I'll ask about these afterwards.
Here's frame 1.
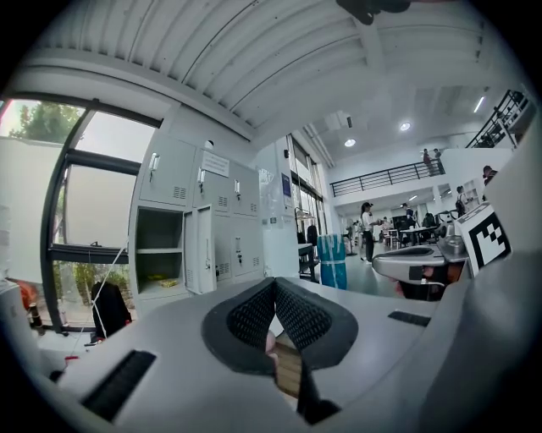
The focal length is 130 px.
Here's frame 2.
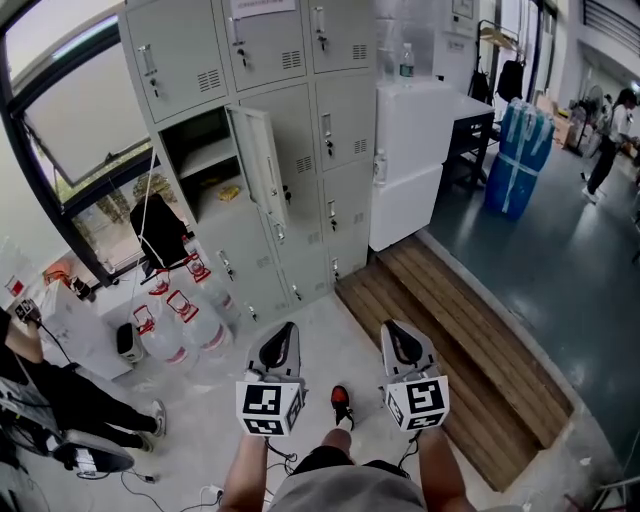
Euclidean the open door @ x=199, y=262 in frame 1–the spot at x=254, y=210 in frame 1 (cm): 64
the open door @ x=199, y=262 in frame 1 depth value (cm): 53
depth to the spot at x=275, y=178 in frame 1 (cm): 155
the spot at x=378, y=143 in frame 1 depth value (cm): 481
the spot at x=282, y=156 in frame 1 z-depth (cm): 266
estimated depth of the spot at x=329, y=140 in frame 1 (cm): 517
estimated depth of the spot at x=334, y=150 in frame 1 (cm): 574
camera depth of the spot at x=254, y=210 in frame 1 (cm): 108
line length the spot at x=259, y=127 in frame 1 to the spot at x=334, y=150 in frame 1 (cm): 560
